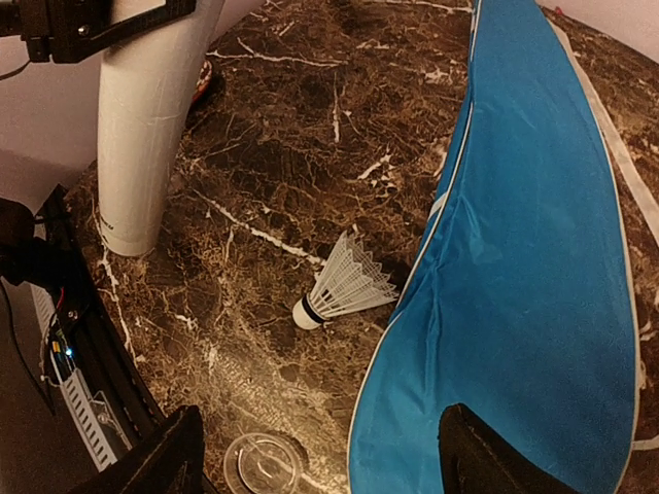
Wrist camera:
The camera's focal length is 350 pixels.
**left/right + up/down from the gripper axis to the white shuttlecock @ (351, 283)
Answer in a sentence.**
It's 0.021 m to the right and 0.040 m down in the gripper's frame.

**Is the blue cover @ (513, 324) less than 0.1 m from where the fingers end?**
Nope

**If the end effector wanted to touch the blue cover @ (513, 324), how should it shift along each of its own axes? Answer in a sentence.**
Move 0.140 m to the right, 0.062 m down and 0.120 m forward.

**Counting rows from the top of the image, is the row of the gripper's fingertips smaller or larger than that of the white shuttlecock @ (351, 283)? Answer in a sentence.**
The row number is larger for the gripper's fingertips.

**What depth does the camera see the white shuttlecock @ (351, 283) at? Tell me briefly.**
0.244 m, roughly.

